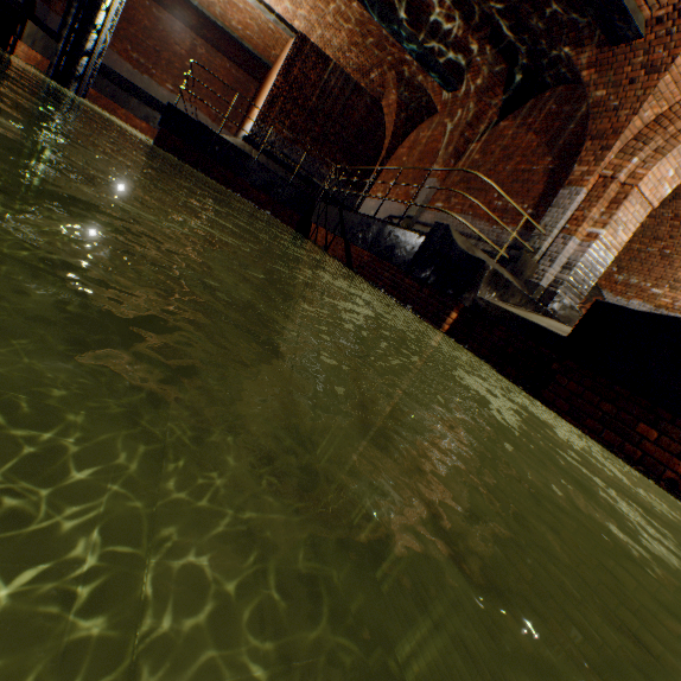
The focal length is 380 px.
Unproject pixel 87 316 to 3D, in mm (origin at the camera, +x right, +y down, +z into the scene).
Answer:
(-5996, -568, 8881)

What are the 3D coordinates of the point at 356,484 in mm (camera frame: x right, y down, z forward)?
(245, 2261, 5937)

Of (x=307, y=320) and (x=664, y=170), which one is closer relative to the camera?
(x=664, y=170)

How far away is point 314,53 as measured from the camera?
43.2ft

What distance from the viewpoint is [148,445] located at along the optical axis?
6080mm

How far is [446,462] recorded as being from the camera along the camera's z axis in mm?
4743

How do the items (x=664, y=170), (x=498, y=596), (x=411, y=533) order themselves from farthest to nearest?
(x=664, y=170) > (x=411, y=533) > (x=498, y=596)

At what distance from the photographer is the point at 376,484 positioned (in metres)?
5.58

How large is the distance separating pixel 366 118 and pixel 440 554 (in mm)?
14975

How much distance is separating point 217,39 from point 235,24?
4478mm

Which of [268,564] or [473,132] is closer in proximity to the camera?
[268,564]

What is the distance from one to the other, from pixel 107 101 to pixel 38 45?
505cm

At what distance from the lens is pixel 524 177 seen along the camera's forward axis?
8591 mm

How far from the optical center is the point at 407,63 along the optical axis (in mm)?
11395

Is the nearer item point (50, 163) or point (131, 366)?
point (131, 366)

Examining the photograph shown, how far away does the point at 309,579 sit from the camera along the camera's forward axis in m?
4.79

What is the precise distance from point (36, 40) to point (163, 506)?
16.4 m

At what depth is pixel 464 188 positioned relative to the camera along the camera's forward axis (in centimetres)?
1029

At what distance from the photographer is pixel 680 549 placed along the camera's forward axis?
8.72ft

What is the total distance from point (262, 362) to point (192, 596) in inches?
247

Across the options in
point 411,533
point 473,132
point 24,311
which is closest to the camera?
point 411,533

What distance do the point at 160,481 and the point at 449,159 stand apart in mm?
10857

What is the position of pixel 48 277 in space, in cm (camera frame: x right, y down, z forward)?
(-714, -154, 915)
